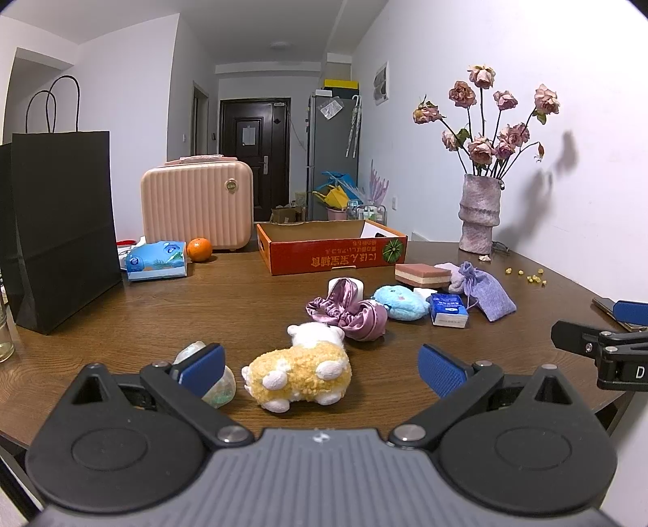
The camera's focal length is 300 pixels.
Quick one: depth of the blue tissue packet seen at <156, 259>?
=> 56.2cm.
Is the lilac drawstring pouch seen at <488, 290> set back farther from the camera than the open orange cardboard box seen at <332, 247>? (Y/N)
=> N.
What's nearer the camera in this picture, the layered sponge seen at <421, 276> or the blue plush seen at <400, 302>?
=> The blue plush.
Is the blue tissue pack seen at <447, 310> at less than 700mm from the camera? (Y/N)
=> Y.
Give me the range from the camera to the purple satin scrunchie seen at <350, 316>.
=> 38.4cm.
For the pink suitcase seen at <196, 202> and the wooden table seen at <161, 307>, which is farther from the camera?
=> The pink suitcase.
